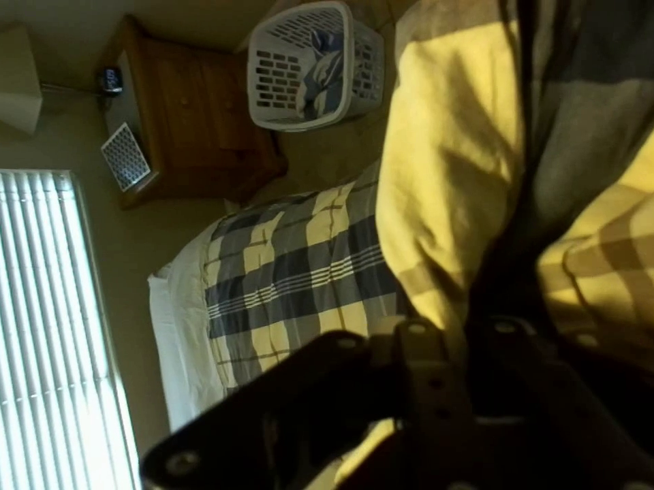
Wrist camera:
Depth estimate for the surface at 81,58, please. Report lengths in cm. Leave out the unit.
216.0
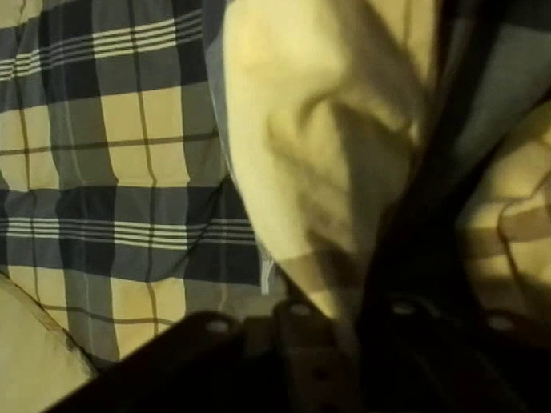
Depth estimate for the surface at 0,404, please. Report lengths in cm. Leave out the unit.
110.1
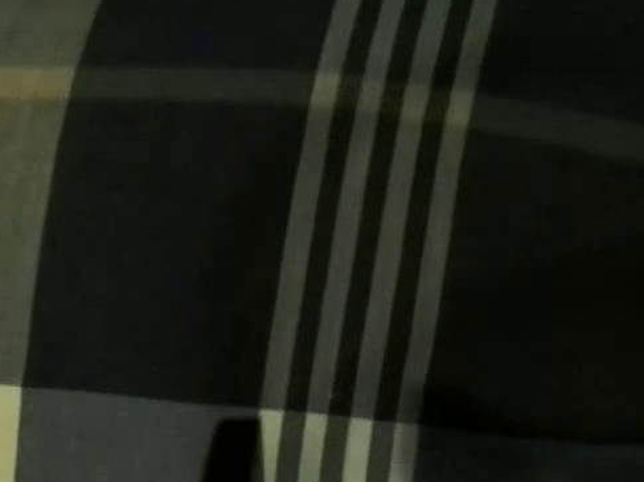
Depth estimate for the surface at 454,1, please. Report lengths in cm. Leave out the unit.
24.2
